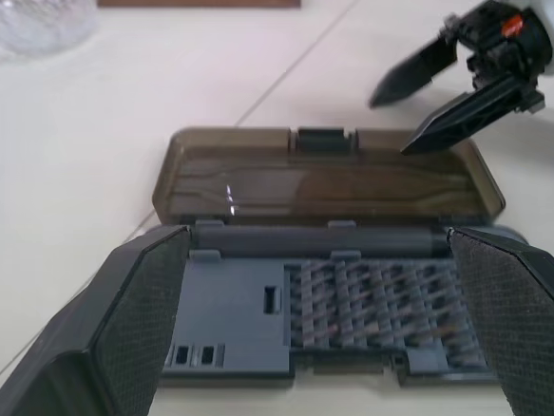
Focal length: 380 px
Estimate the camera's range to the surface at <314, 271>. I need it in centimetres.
19.0 centimetres

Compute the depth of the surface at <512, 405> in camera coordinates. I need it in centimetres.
7.2 centimetres

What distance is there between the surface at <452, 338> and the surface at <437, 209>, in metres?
0.082 metres

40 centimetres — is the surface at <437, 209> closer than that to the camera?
yes

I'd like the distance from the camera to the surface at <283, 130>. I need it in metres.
0.266 metres

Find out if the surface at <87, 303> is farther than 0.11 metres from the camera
no

